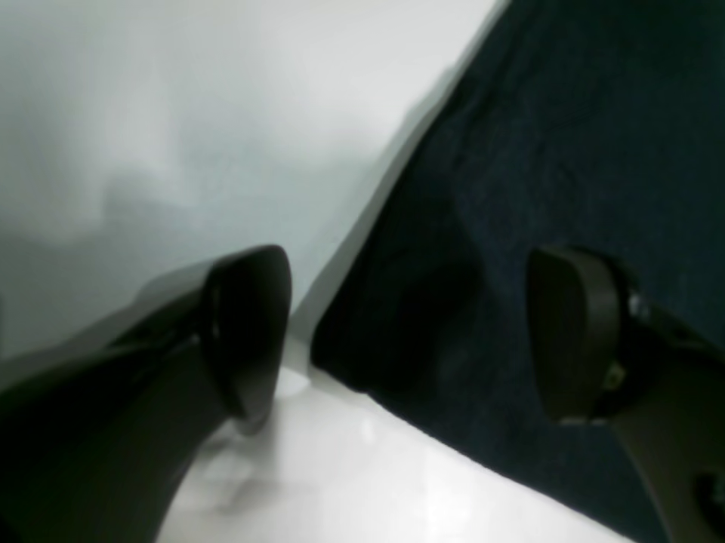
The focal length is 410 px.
Q1. i need the depth for the white worktop at (112,114)
A1. Roughly 12.0 centimetres.

Q2. Can you estimate how far point (375,457) is from point (177,40)?
A2. My estimate is 13.6 centimetres.

Q3. I'd like to know the distance between the white worktop at (112,114) and point (372,475).
A3. ~12.5 centimetres

Q4. What depth does the camera see point (177,40) at?
A4. Looks like 12.7 centimetres.

Q5. Has point (149,49) got more than 5 centimetres of space between it and the camera?
A5. Yes

Q6. What is the distance between the camera and point (375,457)?
A6. It's 12.3 centimetres away.

Q7. If I'm looking through this camera, how far away is point (510,351)?
A7. Point (510,351) sits about 14.1 centimetres away.

Q8. What's the distance to point (118,285) from the camera position?
A8. 11.5 centimetres, roughly.

